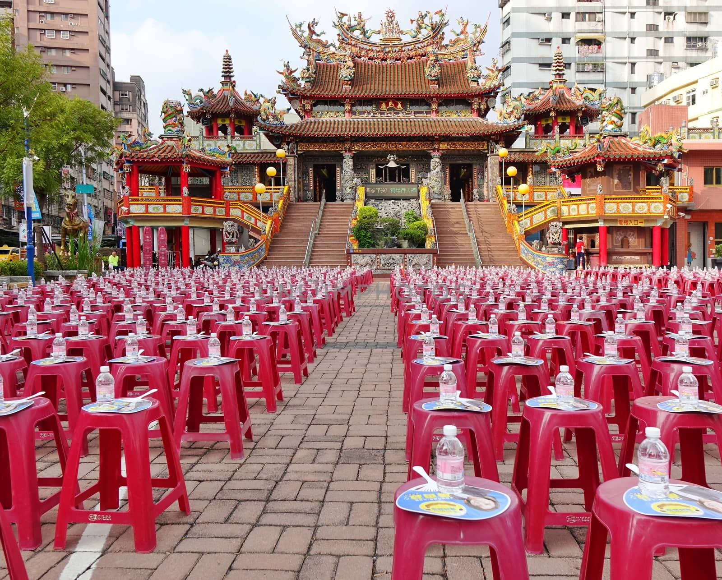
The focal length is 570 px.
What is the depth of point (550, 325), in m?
5.566
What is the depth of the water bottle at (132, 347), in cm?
453.5
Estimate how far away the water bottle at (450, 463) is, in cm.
216.0
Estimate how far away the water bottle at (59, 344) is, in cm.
471.9
